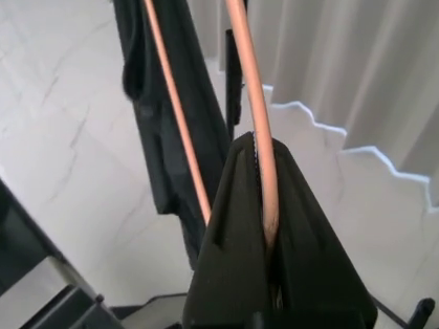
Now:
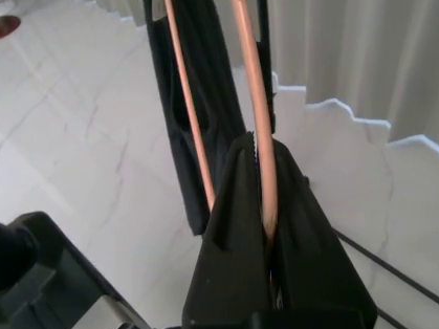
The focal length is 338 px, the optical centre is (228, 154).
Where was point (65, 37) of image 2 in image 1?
[29, 1]
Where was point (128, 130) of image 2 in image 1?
[87, 106]
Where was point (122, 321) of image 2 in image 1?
[66, 282]
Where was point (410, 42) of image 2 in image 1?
[373, 56]
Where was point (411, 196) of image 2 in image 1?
[357, 201]
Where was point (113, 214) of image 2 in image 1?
[62, 190]
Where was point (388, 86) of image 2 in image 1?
[349, 96]
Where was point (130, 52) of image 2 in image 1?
[99, 28]
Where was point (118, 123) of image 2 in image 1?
[78, 98]
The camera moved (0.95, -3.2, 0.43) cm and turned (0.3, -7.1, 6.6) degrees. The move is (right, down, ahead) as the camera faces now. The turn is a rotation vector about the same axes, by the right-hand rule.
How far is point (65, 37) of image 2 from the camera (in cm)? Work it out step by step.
Match in image 1: (29, 1)
Lens distortion: small
With the camera's turn undone = (29, 1) rotated by (-0.3, 7.1, -6.6) degrees = (67, 33)
Shift in y = 33 − 37 = -4 px, too small to triangulate
Depth by eye ≈ 244.9 cm
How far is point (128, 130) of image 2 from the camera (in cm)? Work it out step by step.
Match in image 1: (87, 106)
Lens distortion: small
With the camera's turn undone = (87, 106) rotated by (-0.3, 7.1, -6.6) degrees = (130, 123)
Shift in y = 123 − 130 = -7 px, too small to triangulate
Depth by eye ≈ 173.4 cm
